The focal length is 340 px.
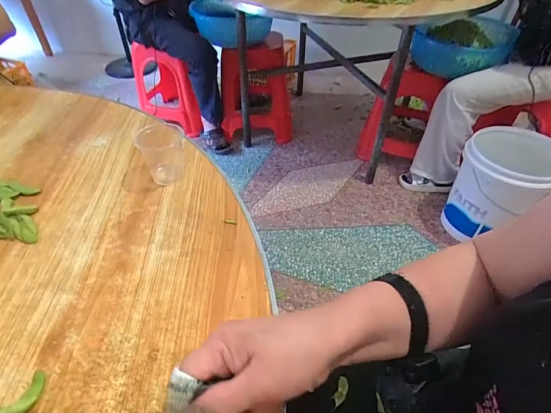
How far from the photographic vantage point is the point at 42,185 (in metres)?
0.459

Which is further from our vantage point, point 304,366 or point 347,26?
point 347,26

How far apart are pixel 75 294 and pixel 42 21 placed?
2.509 m

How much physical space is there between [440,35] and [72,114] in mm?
1307

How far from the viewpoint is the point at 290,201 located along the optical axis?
57.23 inches

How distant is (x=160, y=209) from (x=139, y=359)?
19.2 centimetres

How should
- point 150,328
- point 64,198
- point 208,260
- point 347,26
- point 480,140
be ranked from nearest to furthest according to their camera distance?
1. point 150,328
2. point 208,260
3. point 64,198
4. point 347,26
5. point 480,140

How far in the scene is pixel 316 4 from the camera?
1.176m

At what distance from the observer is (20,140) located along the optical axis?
533 mm

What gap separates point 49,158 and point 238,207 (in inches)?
12.12

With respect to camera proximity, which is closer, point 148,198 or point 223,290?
point 223,290

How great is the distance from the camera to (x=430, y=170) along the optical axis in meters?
1.456

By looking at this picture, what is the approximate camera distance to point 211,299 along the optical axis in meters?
0.345

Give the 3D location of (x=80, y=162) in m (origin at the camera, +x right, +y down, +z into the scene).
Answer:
(-0.291, -0.065, 0.498)

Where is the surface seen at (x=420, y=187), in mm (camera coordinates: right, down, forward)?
(615, -80, 1490)

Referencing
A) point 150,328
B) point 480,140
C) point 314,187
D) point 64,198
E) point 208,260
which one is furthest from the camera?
point 314,187

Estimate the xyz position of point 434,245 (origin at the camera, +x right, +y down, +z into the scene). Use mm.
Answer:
(585, 144, 1294)

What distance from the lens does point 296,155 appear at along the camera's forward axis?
1660mm

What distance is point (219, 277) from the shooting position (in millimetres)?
364

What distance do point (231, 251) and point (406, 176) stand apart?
1.350 m

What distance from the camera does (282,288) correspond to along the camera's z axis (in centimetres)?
116.2

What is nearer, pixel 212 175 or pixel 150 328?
pixel 150 328

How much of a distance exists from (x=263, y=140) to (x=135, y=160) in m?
1.283
